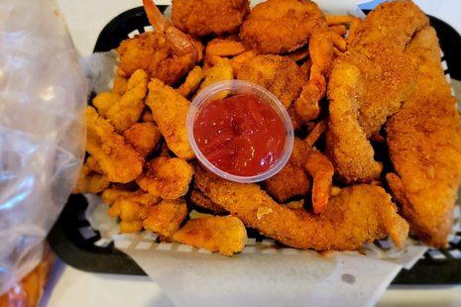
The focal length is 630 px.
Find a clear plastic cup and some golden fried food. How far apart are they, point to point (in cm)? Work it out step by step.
Clear plastic cup: pixel (231, 91), depth ≈ 37.6 cm
Golden fried food: pixel (428, 148), depth ≈ 36.1 cm
Offset across the image ≈ 11.9 cm
Depth offset = 37.6 − 36.1 = 1.5 cm
Distance = √(offset across the image² + depth offset²) = √(11.9² + 1.5²) = 12.0 cm
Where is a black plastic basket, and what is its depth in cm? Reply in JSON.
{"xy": [433, 267], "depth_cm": 34.0}
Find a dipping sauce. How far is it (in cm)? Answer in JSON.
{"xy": [240, 135], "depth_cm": 35.9}
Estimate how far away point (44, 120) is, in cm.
34.8
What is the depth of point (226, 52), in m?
0.400
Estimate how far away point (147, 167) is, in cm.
36.8
